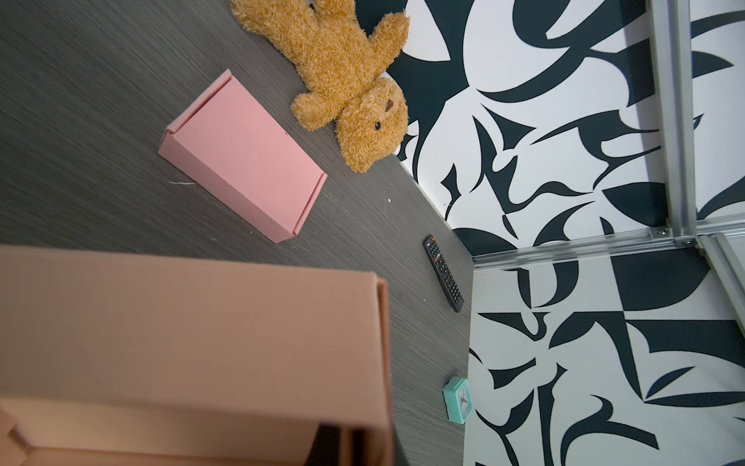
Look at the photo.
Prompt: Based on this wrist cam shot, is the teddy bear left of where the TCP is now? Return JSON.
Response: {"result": true}

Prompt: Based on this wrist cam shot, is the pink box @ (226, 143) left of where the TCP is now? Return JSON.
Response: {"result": true}

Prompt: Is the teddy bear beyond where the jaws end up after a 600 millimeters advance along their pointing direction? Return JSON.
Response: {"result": false}

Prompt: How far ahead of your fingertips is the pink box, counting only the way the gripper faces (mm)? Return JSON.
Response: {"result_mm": 219}

